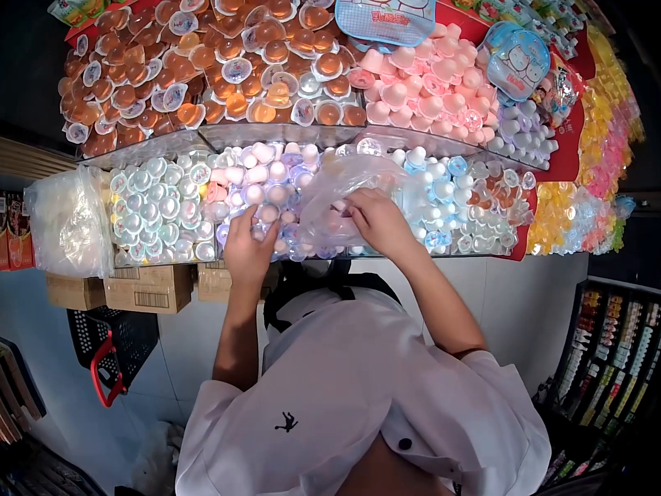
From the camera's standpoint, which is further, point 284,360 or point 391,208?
point 391,208

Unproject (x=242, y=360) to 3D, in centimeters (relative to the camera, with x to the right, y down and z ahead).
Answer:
(-15.5, 20.4, 40.9)

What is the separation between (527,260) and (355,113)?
279.6 cm

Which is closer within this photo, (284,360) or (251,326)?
(284,360)

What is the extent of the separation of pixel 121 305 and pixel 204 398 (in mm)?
721

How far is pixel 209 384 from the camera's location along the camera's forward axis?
34.1 centimetres

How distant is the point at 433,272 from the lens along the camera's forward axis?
39.0 centimetres

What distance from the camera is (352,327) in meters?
0.380

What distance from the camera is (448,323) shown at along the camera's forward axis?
1.232ft

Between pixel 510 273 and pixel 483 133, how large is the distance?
7.442 ft

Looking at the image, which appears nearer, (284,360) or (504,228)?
(284,360)

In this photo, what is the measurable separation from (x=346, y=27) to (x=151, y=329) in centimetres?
166.2

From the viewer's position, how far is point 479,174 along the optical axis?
22.09 inches

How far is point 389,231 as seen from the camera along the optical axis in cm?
40.1

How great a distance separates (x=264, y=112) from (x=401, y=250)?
12.33 inches

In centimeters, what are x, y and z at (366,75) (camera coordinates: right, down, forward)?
(6.8, -29.1, 35.6)

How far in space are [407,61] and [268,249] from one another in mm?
424

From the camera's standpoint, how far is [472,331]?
1.219 feet

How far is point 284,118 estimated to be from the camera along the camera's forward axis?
385 millimetres

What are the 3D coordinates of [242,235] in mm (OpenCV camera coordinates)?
(-152, -22, 423)

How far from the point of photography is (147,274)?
28.24 inches
